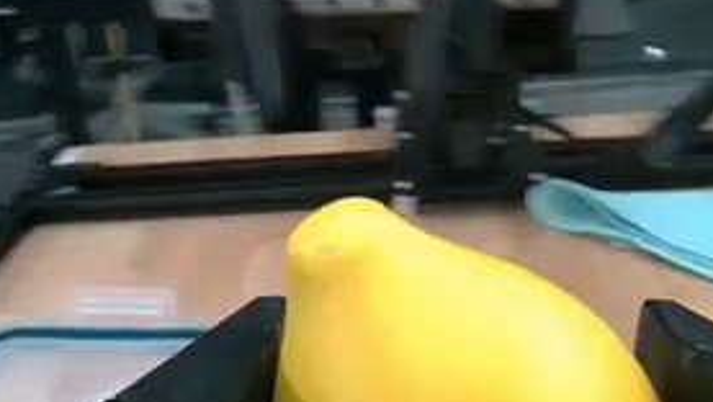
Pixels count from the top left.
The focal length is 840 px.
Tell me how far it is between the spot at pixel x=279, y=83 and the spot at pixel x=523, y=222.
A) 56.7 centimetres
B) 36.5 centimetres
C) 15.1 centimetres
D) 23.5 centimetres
B
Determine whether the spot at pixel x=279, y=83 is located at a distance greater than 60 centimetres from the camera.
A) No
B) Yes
A
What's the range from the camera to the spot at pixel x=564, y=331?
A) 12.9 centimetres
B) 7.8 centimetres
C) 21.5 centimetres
B
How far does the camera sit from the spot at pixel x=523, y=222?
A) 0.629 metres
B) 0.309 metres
A
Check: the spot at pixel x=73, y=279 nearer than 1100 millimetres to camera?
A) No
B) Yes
B
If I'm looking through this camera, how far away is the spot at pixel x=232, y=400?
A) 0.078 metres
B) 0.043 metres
A
